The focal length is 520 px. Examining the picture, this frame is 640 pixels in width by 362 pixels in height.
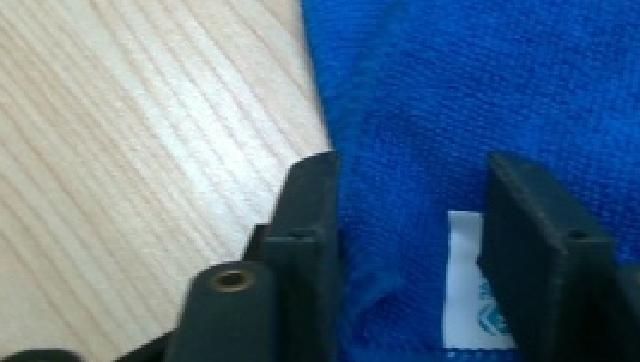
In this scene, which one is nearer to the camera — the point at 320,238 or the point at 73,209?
the point at 320,238

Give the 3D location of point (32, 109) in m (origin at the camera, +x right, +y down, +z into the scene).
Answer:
(-0.066, -0.017, 0.125)

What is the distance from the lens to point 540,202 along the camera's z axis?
3.01 inches

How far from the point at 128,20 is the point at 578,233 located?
0.394 feet

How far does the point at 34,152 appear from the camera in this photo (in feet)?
0.395

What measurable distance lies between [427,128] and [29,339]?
0.285ft

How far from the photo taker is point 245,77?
133 millimetres

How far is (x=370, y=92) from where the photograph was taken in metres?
0.110

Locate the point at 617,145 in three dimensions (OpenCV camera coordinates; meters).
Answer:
(0.061, -0.007, 0.101)

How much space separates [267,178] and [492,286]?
0.056 metres

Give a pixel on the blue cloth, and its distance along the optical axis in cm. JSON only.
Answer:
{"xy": [602, 29], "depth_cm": 11.8}

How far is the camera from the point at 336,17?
12.8 centimetres

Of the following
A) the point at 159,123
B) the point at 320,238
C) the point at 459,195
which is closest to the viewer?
the point at 320,238

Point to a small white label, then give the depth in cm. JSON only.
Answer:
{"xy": [466, 291], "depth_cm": 9.5}

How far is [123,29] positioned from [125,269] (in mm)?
63

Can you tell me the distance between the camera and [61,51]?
0.435ft

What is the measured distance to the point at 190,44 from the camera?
5.37 inches

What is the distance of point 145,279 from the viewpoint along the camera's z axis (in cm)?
11.0

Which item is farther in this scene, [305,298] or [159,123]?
[159,123]
